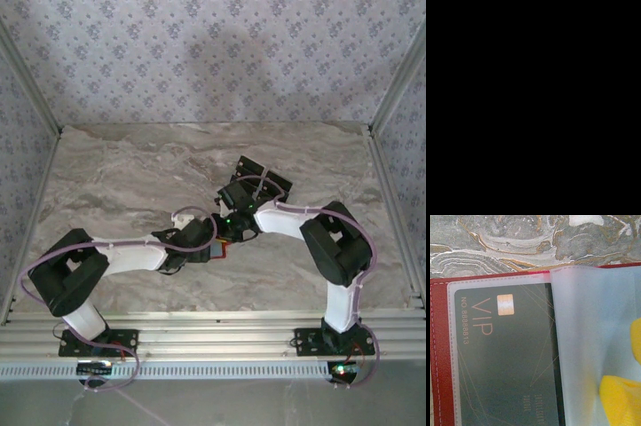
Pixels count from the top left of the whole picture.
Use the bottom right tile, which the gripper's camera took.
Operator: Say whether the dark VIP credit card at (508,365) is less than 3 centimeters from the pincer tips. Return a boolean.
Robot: True
